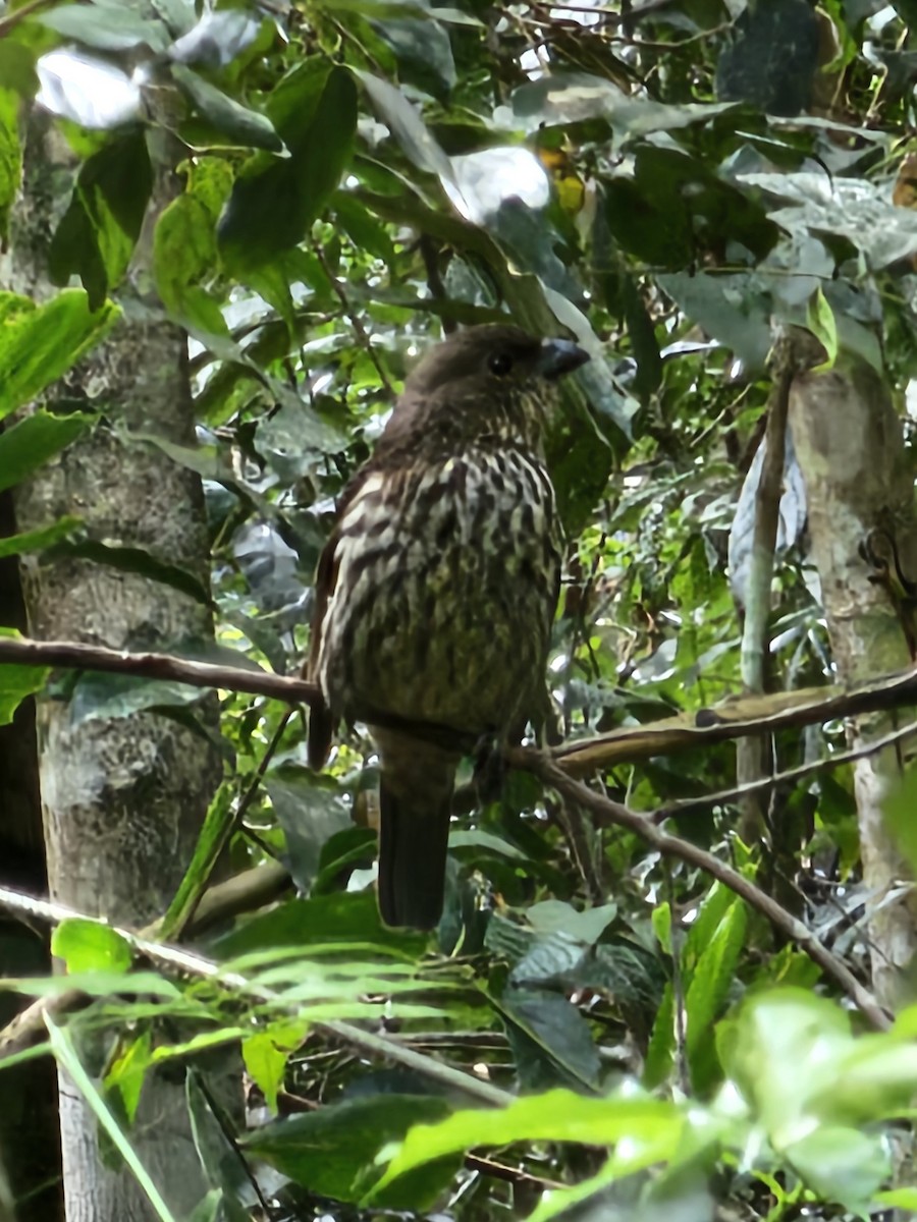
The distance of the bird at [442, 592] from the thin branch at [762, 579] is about 14.6 centimeters.
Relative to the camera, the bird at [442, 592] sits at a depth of 102.9 centimeters.
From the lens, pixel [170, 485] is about 98.9 centimeters away.
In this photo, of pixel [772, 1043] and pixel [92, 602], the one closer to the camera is pixel [772, 1043].
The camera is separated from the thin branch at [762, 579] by 97.7 centimeters.
